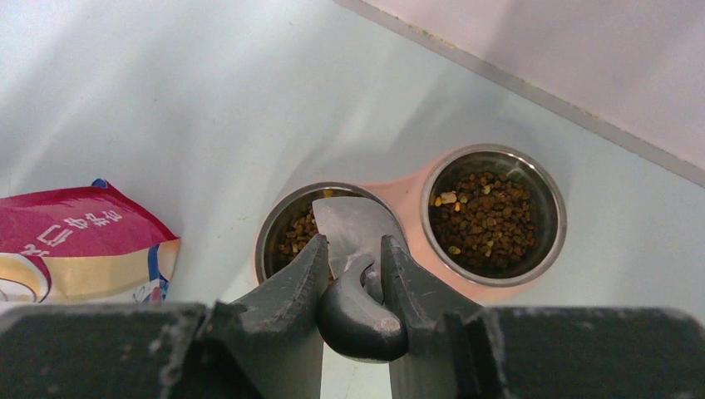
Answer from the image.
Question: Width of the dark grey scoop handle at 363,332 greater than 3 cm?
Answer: no

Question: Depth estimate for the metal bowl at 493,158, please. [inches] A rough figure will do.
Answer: Maybe 14 in.

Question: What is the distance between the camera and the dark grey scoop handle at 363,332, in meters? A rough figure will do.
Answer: The depth is 0.09 m.

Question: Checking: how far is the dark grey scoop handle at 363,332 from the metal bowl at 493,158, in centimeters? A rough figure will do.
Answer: It's about 29 cm.

